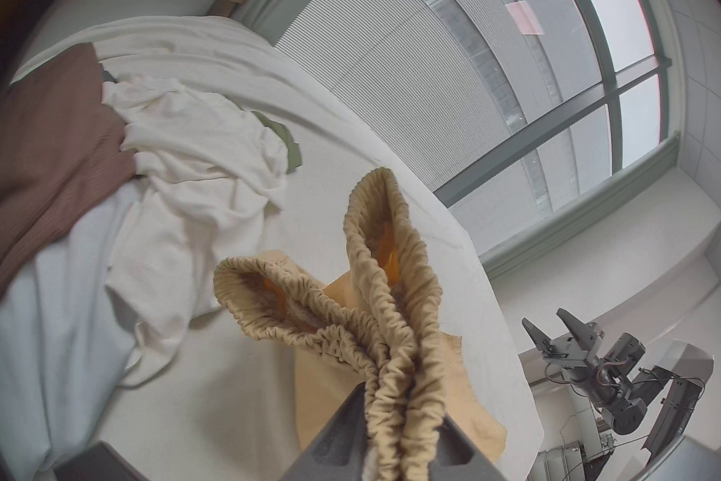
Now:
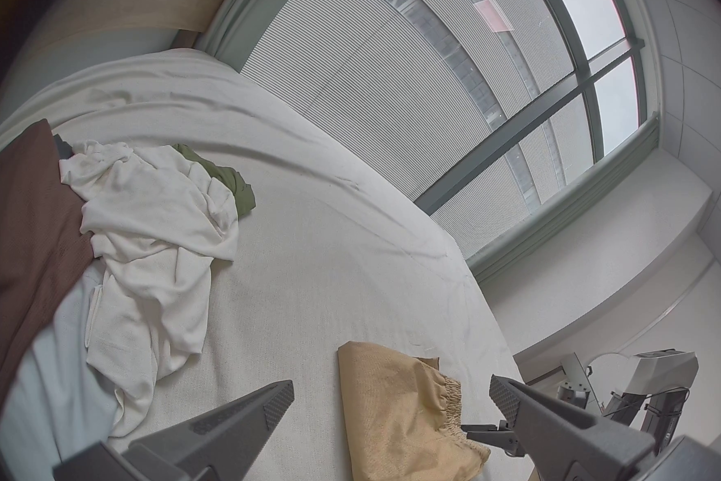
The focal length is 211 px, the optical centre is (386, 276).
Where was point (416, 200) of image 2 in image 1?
[434, 191]
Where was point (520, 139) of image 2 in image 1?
[538, 145]
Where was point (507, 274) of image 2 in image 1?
[517, 274]
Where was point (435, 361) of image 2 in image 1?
[459, 339]
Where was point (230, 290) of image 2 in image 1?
[277, 238]
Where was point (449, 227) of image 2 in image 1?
[463, 223]
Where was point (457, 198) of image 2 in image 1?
[476, 193]
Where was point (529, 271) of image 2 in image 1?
[539, 274]
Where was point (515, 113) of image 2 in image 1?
[536, 118]
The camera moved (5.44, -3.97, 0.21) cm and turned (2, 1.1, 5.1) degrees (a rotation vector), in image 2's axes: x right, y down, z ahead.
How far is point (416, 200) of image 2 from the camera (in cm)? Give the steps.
Match in image 1: (434, 191)
Lens distortion: small
Corrected for the turn = (434, 191) rotated by (-2, -1.1, -5.1) degrees = (422, 196)
Parallax in x = 422 − 416 = 6 px, too small to triangulate
Depth by eye ≈ 145.7 cm
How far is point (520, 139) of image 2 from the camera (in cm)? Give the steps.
Match in image 1: (538, 145)
Lens distortion: too large to triangulate
Depth by eye ≈ 106.0 cm
